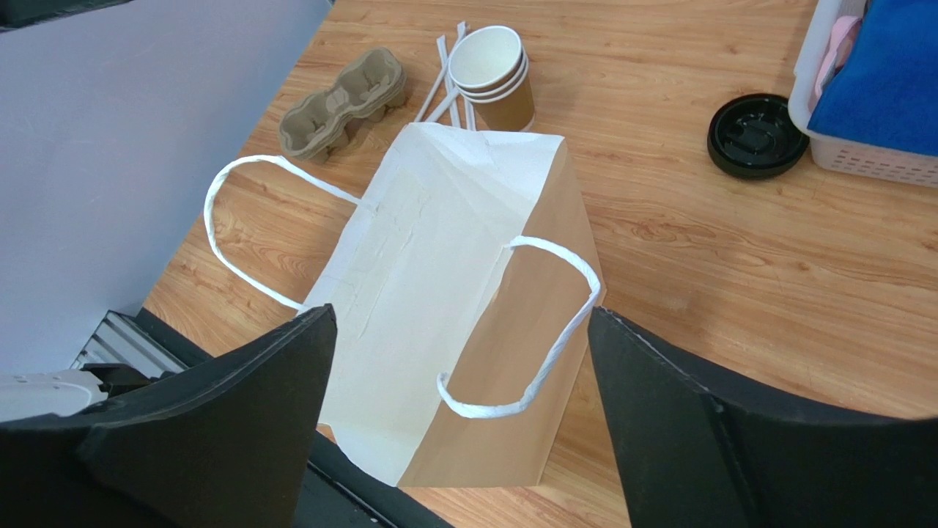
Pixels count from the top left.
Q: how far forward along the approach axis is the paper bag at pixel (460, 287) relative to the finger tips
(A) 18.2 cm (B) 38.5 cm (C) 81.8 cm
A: A
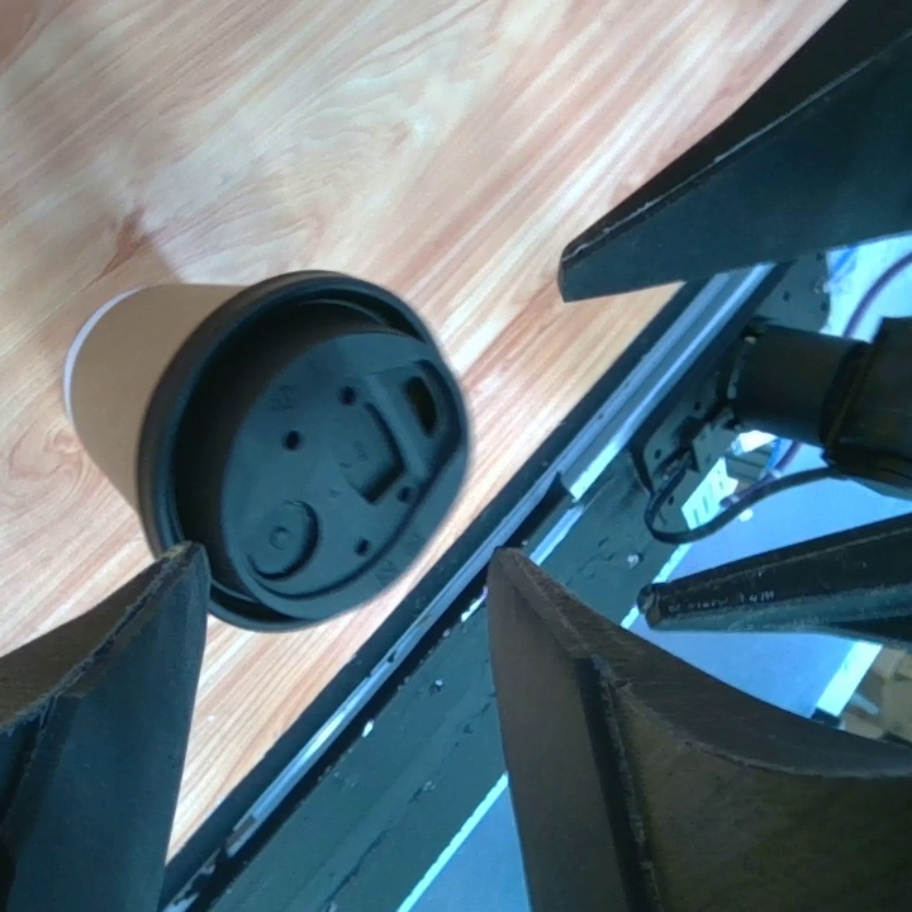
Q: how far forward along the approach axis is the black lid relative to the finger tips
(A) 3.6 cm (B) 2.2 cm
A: A
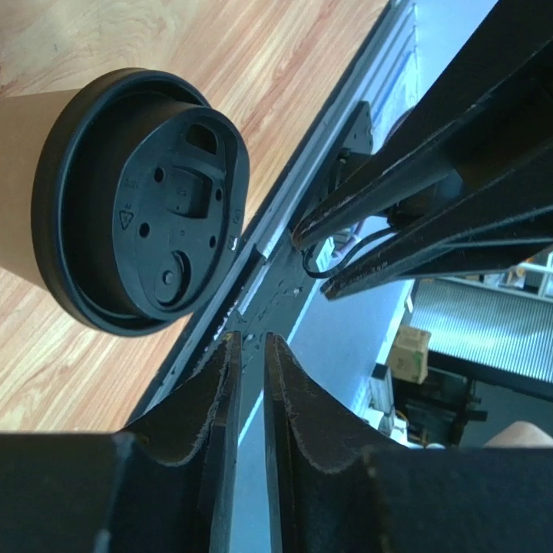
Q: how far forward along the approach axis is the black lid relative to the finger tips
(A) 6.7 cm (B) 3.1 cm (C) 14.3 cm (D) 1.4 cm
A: B
